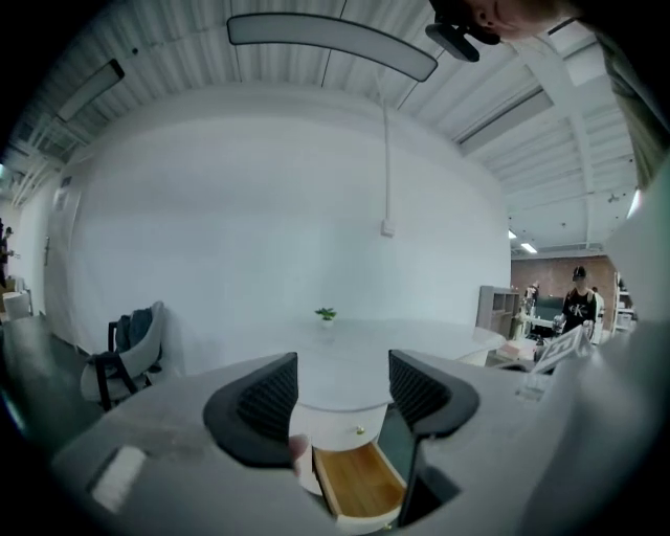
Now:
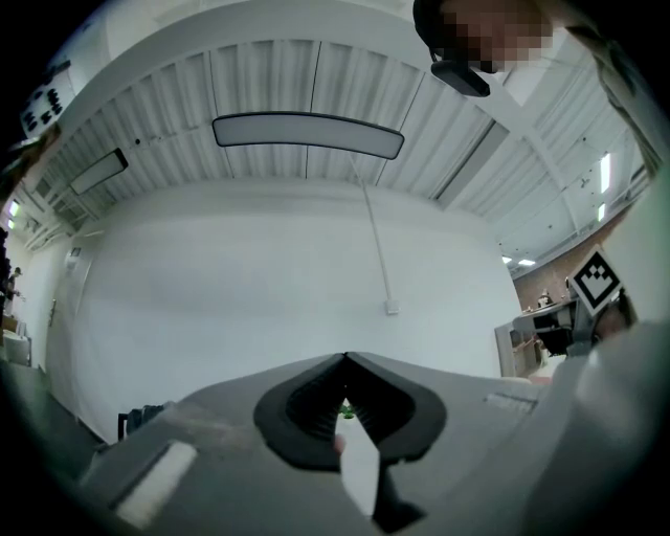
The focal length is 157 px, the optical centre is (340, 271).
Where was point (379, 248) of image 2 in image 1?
[388, 170]
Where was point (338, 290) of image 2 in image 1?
[338, 199]
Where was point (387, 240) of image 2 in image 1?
[398, 164]
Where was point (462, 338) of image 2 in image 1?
[448, 281]
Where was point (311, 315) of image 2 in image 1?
[307, 218]
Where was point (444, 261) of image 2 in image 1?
[451, 203]
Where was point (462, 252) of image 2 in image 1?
[470, 203]
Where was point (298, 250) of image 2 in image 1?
[303, 155]
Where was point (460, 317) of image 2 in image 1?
[451, 261]
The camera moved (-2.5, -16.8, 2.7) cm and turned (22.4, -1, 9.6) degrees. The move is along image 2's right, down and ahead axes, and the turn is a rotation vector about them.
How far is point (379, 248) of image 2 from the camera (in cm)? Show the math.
Match in image 1: (388, 170)
Lens distortion: too large to triangulate
Estimated depth: about 115.7 cm
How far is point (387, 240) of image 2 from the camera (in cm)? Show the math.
Match in image 1: (398, 164)
Lens distortion: too large to triangulate
Estimated depth: about 121.6 cm
